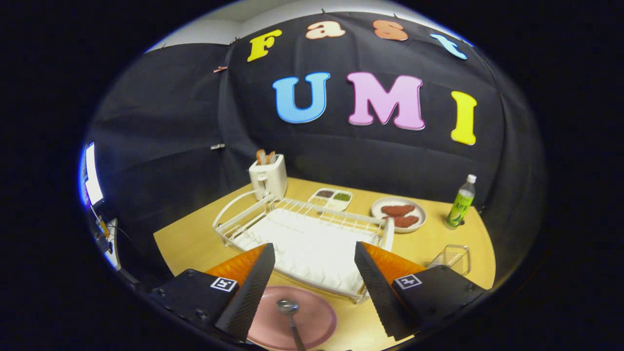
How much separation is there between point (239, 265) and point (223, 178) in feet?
3.495

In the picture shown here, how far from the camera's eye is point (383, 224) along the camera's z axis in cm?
37.1

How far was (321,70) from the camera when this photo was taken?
23.69 inches

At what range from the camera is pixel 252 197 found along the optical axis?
2.285 feet

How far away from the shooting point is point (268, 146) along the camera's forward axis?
89.0 cm

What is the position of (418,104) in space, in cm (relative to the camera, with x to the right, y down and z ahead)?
(46.0, -40.0, 52.4)

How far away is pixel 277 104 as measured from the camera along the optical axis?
2.473 feet

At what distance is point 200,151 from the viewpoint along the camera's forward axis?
79.3 centimetres

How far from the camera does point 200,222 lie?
50.5 cm

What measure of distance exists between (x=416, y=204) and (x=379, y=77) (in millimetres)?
654

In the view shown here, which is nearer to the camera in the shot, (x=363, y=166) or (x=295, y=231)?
(x=295, y=231)

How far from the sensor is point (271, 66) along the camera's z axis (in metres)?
0.652

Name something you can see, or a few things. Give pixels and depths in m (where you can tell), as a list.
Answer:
- metal spoon (290, 311)
- clear wire basket (454, 259)
- green bottle (461, 202)
- white dish rack (302, 234): 0.443 m
- table (195, 238): 0.402 m
- white toaster (268, 176): 0.574 m

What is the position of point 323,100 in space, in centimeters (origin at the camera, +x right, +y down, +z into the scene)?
(3.5, -44.8, 67.3)

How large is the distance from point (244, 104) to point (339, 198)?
2.805ft

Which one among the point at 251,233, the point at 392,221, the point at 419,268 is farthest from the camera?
the point at 251,233

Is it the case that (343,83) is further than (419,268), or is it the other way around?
(343,83)

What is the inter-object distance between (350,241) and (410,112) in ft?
2.135
